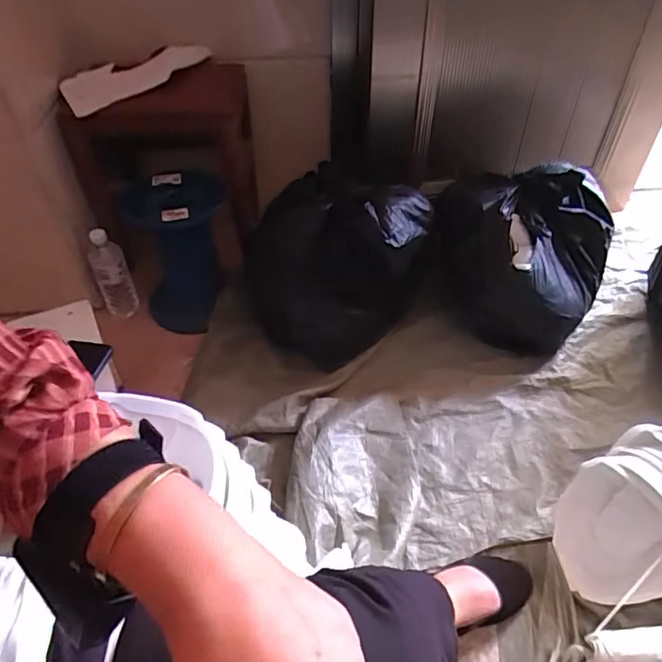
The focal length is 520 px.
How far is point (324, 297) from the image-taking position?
1.04 meters

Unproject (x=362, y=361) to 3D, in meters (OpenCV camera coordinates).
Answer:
(0.064, 0.063, 1.058)

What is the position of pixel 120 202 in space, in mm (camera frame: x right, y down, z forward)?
(-411, -251, 1014)

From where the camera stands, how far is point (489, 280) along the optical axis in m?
1.04

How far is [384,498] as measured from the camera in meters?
0.86

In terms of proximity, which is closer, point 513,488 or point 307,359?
point 513,488

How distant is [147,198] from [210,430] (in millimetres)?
614

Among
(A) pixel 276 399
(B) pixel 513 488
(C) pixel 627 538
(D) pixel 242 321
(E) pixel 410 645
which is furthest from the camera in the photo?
(D) pixel 242 321

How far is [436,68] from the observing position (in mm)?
1078

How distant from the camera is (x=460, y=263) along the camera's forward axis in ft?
3.40

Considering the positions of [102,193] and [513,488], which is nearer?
[513,488]

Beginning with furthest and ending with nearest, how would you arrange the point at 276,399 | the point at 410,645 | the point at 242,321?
the point at 242,321, the point at 276,399, the point at 410,645

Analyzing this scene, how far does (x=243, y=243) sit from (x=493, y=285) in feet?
1.69

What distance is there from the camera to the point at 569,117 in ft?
4.34

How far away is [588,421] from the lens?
3.297ft

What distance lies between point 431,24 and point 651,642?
1.04 metres

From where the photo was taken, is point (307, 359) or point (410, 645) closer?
point (410, 645)

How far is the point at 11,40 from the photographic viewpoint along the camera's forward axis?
2.509 ft

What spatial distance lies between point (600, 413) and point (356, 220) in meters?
0.62

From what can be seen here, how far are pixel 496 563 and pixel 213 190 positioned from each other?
0.84 m

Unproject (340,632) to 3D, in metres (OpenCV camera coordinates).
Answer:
(0.005, 0.148, 0.254)

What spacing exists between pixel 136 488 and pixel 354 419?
0.73 meters

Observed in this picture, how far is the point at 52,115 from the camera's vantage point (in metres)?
0.93
